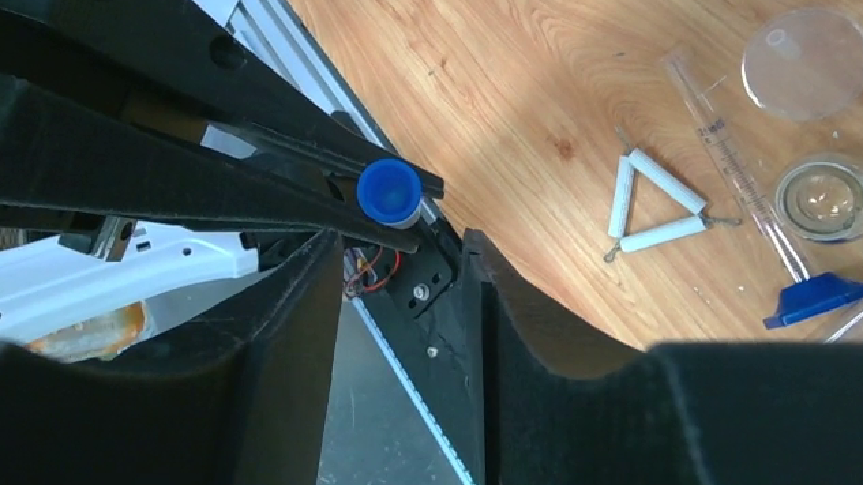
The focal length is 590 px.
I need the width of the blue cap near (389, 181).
roughly 1.3 centimeters
